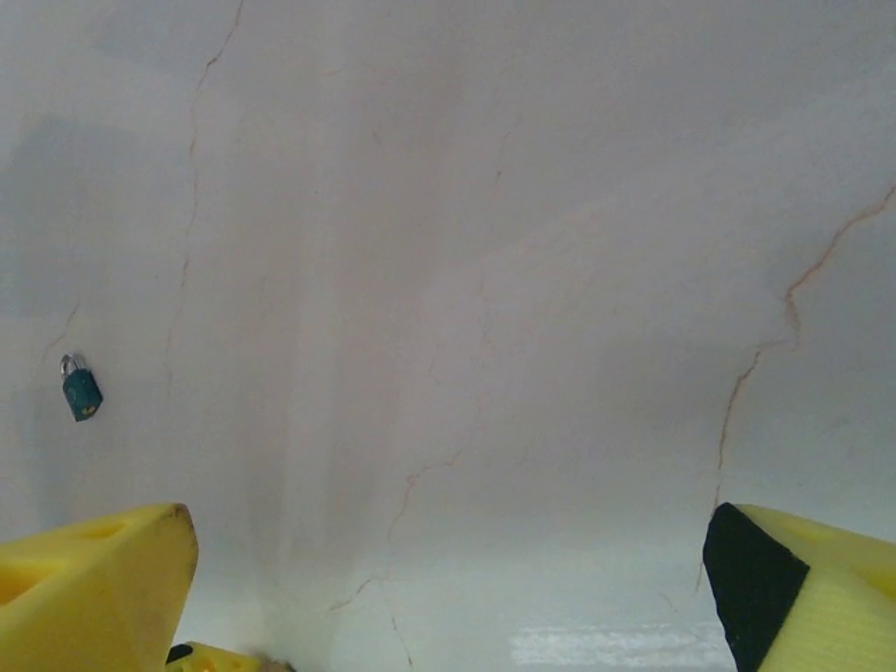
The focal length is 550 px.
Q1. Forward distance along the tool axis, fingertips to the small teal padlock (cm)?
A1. Close to 21.6cm.

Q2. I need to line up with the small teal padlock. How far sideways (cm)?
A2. Approximately 23.1cm to the left.

